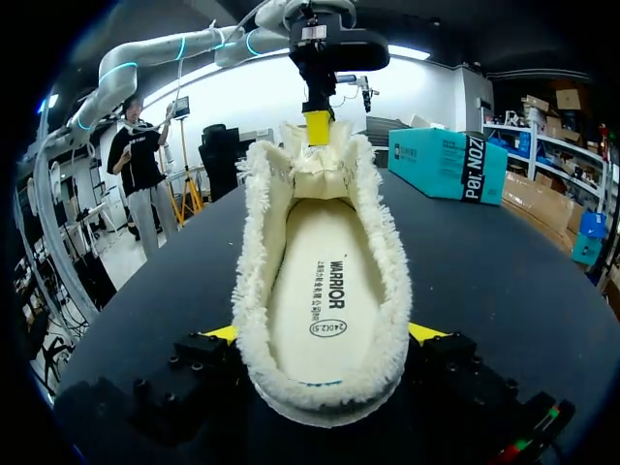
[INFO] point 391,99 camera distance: 95.1 inches.
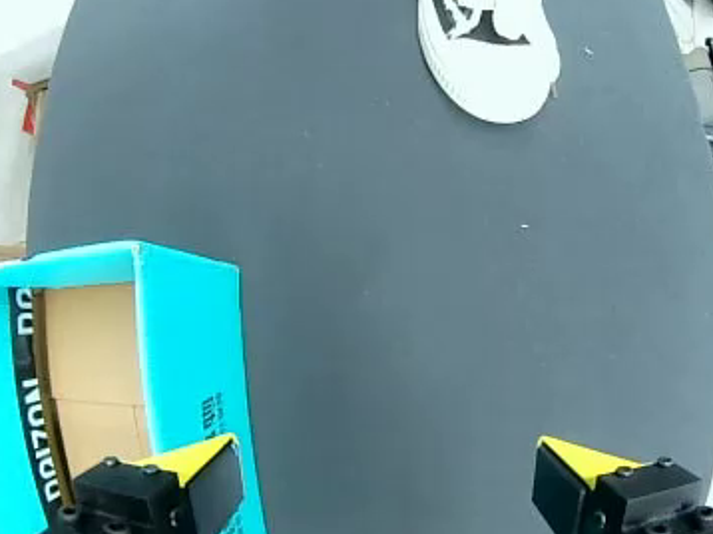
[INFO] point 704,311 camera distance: 11.7 inches.
